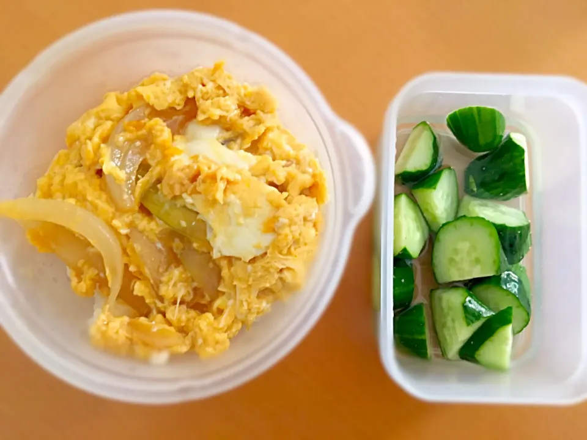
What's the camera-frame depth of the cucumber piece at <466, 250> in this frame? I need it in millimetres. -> Roughly 342 millimetres from the viewpoint.
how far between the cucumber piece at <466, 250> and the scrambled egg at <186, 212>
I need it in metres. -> 0.115 metres
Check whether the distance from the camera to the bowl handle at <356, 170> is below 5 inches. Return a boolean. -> false
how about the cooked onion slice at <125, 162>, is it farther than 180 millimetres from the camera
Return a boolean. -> true
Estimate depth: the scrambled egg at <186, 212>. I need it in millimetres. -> The camera is 322 millimetres from the scrambled egg at <186, 212>.
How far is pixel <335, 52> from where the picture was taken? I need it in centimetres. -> It's roughly 35.9 centimetres from the lens.
